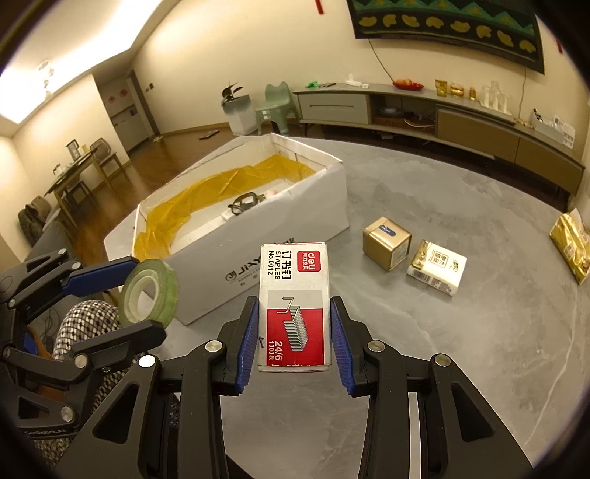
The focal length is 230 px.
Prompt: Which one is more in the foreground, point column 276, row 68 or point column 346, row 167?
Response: Point column 346, row 167.

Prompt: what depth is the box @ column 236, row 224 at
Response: 25.0 cm.

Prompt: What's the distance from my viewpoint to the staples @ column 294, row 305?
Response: 11.4 cm.

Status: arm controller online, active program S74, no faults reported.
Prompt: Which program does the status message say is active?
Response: Program S74

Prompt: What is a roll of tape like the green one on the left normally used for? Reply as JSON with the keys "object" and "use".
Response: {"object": "roll of tape", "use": "sticking or sealing things together"}

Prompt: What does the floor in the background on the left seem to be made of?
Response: It seems to be made of wood or a wood-look material.

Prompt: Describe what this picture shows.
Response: A gripper holds a small red and white box of staples over a grey marbled table with a large white box and some small gold packages, in a room with a long low cabinet under a wall-mounted screen.

